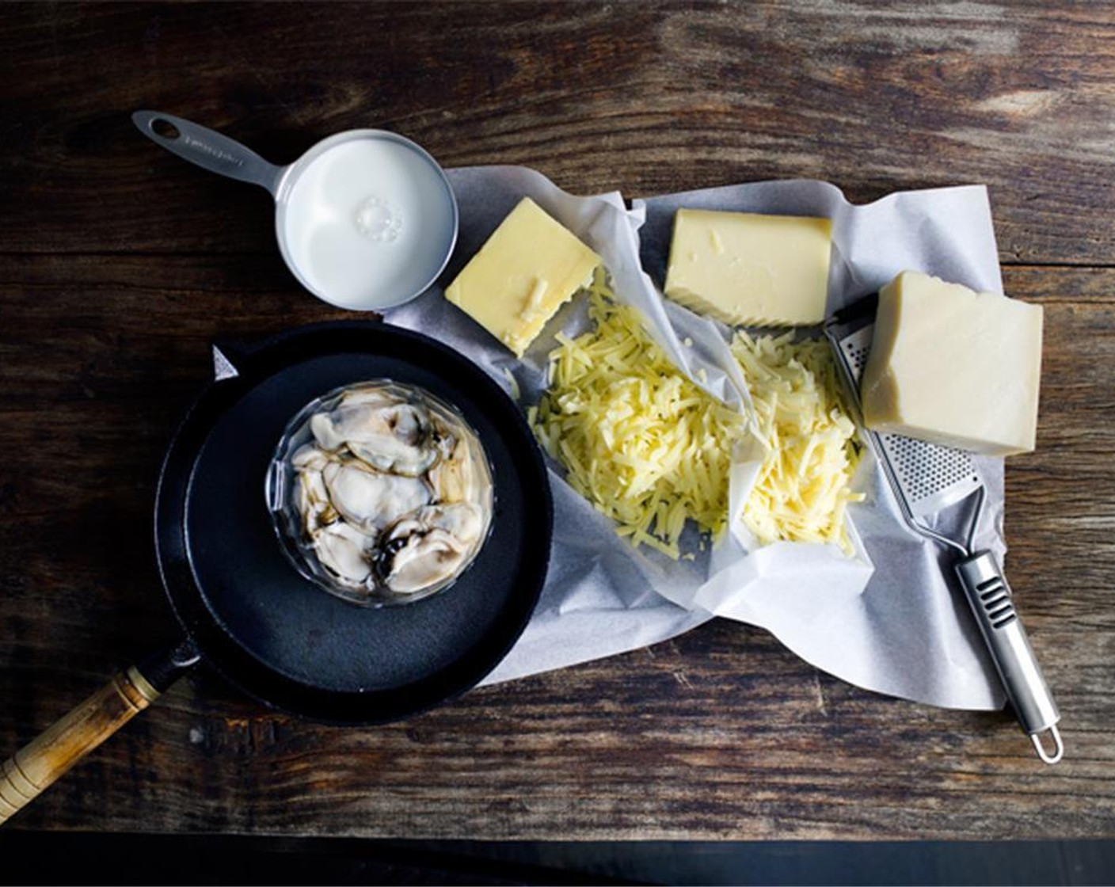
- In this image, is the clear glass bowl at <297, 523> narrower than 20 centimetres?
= yes
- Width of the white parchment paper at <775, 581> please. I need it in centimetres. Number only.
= 33.2
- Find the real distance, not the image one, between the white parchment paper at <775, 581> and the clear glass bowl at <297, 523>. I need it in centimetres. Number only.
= 24.4
